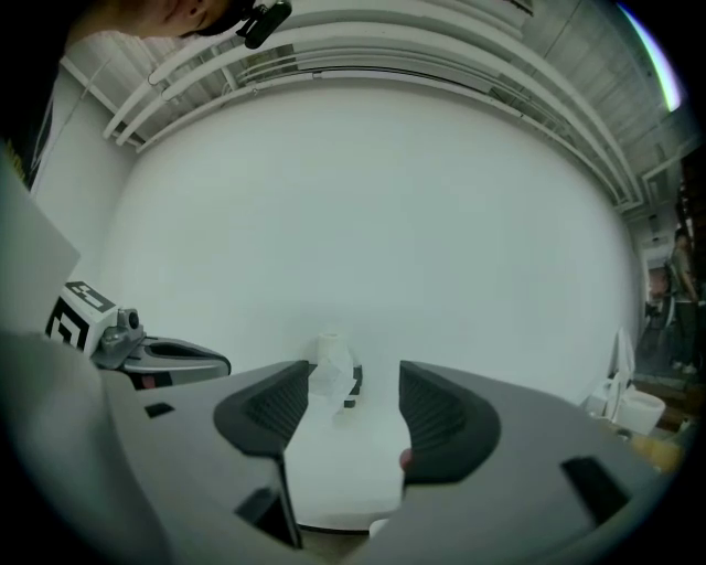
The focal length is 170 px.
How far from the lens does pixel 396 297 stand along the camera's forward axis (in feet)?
1.495

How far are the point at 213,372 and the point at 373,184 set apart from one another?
1.963 feet

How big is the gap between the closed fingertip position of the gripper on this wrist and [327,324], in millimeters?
356

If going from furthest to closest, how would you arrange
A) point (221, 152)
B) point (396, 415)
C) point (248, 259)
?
point (221, 152)
point (248, 259)
point (396, 415)

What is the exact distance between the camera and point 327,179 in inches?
20.14

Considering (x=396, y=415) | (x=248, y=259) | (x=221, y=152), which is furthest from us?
(x=221, y=152)

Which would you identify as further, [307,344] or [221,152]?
[221,152]

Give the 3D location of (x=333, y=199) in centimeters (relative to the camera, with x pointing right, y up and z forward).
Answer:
(-6.3, 26.4, 50.0)

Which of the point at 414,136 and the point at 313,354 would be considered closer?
the point at 313,354

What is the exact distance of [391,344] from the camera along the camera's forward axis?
1.438 ft

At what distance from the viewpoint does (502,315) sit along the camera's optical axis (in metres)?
0.439

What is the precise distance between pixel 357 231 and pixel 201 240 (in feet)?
1.949

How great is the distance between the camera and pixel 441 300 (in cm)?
45.1

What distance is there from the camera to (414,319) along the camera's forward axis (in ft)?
1.463

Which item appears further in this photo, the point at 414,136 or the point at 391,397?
the point at 414,136

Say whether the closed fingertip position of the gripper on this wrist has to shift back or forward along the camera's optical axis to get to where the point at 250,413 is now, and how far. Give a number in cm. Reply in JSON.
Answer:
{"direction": "back", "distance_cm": 6.3}

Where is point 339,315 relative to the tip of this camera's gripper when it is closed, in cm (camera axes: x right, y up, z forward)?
(-3.2, -4.0, 34.7)

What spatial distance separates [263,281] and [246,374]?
1.541 feet

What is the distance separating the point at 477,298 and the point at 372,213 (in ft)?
1.385

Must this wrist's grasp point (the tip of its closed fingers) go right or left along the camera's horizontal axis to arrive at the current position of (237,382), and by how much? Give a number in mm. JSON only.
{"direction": "left", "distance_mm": 38}

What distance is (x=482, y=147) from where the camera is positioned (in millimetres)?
533

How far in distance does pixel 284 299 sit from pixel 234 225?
333 millimetres

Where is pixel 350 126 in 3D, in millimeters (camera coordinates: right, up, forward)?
(-13, 651, 549)

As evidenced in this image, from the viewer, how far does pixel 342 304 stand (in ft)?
1.499

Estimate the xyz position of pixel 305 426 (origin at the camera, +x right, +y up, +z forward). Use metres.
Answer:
(-0.148, -0.447, 0.405)

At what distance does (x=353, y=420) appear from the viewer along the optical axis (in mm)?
407

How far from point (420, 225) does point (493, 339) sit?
44.0 centimetres
